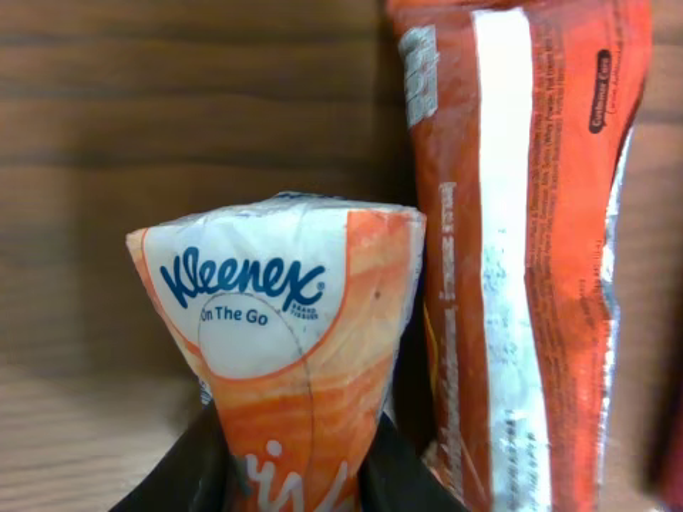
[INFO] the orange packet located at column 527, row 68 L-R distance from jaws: Right: 4.4 cm.
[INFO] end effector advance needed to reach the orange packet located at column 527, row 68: 1.6 cm.
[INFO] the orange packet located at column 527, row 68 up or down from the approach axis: Up.
